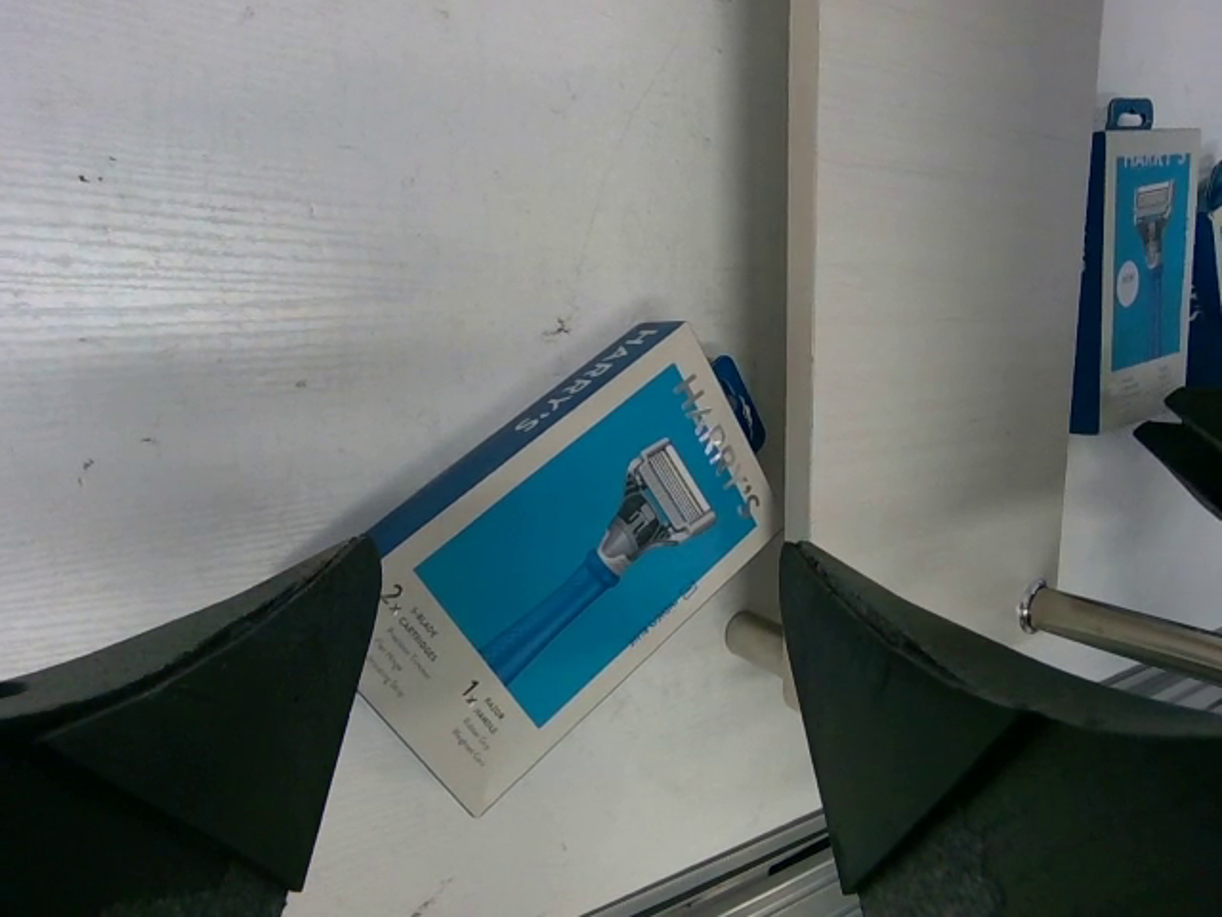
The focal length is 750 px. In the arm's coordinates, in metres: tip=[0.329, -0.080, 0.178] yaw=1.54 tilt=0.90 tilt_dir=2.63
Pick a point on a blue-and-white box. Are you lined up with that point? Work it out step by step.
Blue-and-white box: pixel (545, 564)
Going straight down, the gripper lands at: (384, 466)
Gap right in the image ~ 0.053 m
Gap up in the image ~ -0.037 m
Image right, in the arm's axes = (cos(yaw), sin(yaw)) = (cos(1.54), sin(1.54)) = (0.031, 1.000)
Image up, in the arm's axes = (-sin(yaw), cos(yaw)) = (-1.000, 0.031)
Move = gap right * image right + gap up * image up = 0.053 * (0.031, 1.000) + (-0.037) * (-1.000, 0.031) = (0.039, 0.052) m
New position = tip + move = (0.329, -0.080) + (0.039, 0.052) = (0.368, -0.028) m
Distance to move = sqrt(0.039**2 + 0.052**2) = 0.065 m
Lined up (within 0.02 m)? 0.065 >= 0.02, so no
